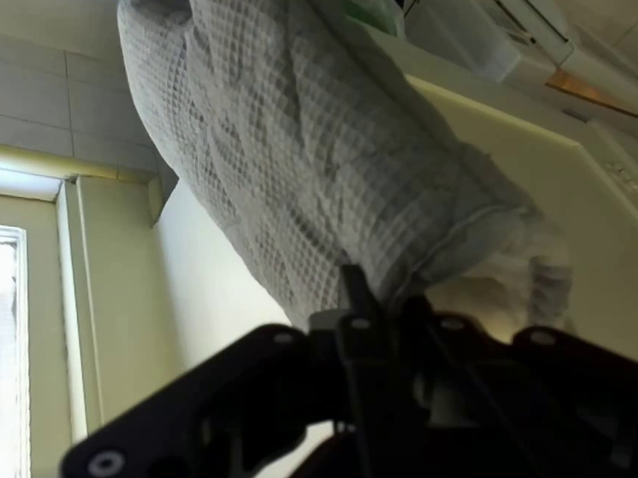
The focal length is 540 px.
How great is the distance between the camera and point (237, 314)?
46.3cm

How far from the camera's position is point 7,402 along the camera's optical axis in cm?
50.7

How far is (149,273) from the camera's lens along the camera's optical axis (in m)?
0.596

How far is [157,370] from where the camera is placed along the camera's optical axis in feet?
1.733

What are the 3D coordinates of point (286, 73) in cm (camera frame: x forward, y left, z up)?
(16.9, 1.0, 5.2)

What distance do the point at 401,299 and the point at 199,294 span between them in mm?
401

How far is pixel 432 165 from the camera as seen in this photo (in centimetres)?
15.6

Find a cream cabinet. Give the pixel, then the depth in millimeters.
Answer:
(602,223), 558 millimeters

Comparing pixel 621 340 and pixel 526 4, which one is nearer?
pixel 621 340

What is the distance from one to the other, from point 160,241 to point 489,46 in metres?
0.518

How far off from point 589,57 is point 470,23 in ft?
0.544

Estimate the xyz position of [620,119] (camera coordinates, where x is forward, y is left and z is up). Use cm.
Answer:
(92.0, -48.2, 19.2)

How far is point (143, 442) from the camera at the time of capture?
86 mm

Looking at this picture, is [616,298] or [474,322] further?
[616,298]

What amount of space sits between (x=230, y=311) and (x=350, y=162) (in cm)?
33.6

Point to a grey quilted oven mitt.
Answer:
(307,148)

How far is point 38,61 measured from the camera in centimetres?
69.5

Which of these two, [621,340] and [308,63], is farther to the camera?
[621,340]

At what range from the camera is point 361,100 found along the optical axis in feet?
0.532
